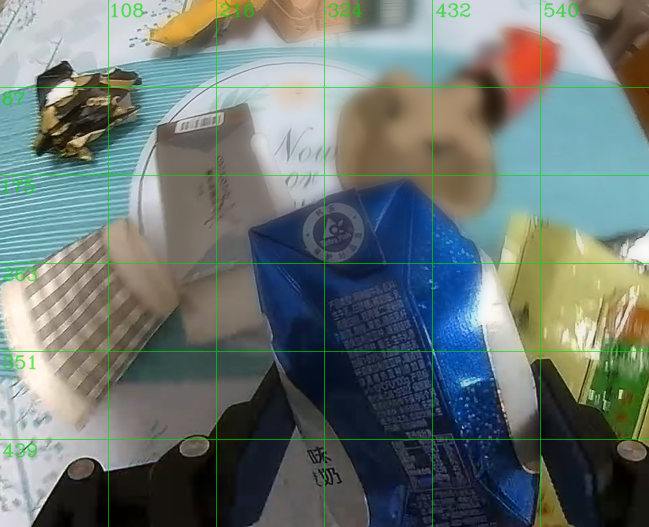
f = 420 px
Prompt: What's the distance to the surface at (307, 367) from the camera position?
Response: Approximately 9.6 centimetres.

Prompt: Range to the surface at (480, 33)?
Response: Roughly 30.6 centimetres.

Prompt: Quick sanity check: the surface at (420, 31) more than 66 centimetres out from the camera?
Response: No

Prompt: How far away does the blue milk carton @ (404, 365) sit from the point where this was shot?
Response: Its depth is about 8.7 centimetres.

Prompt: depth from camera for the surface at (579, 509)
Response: The depth is 5.9 centimetres.

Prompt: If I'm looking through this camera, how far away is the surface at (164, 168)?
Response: I'd estimate 22.2 centimetres.

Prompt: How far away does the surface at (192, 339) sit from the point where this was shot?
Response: Somewhere near 21.2 centimetres.

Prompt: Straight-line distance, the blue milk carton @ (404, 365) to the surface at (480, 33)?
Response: It comes to 33.3 centimetres.

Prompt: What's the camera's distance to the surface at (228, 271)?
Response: 20.7 centimetres from the camera.

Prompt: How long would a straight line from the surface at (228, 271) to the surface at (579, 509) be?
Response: About 18.1 centimetres apart.

